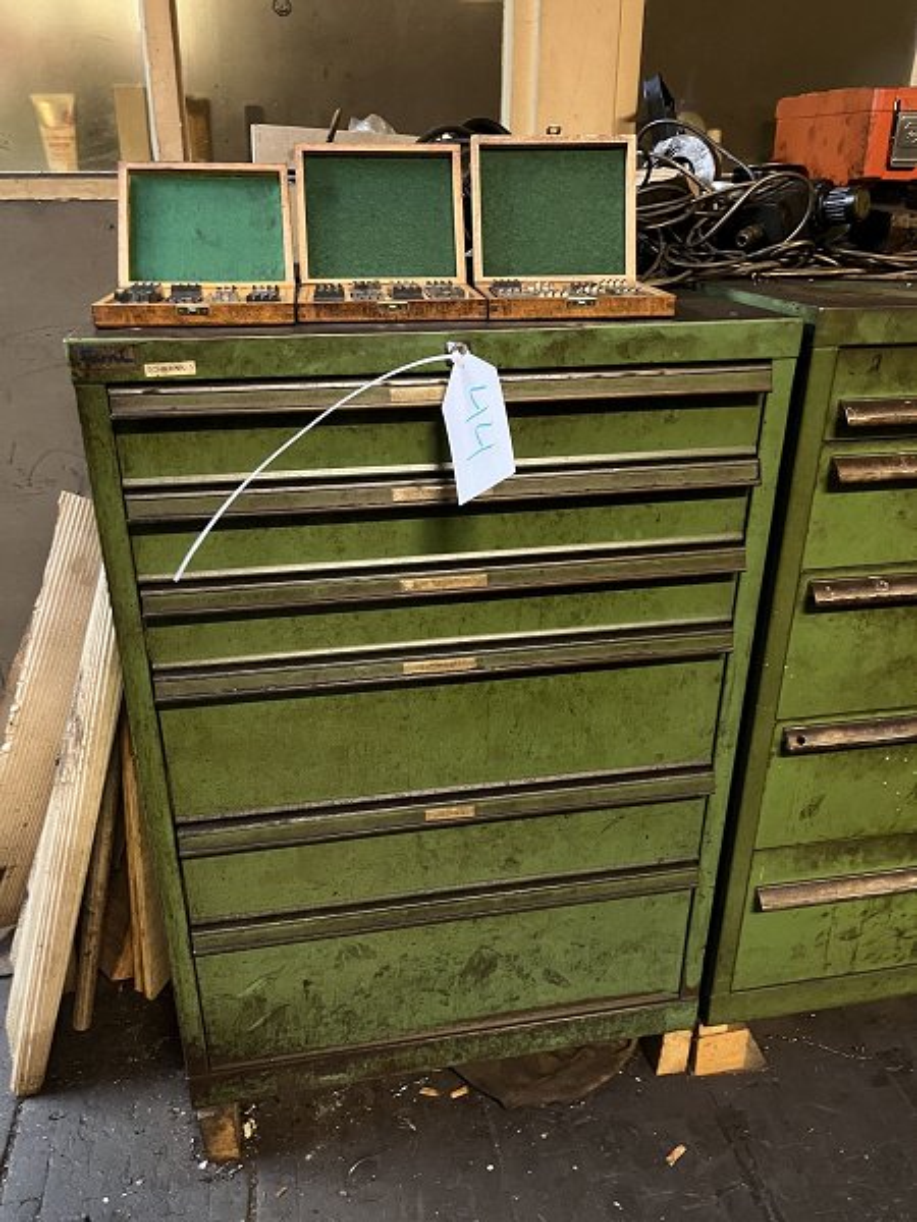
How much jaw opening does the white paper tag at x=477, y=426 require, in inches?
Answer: about 2.4 inches
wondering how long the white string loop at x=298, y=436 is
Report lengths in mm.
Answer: about 372 millimeters
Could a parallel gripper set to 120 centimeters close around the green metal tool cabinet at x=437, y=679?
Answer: yes
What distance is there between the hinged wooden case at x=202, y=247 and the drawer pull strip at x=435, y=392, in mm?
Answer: about 329 millimeters
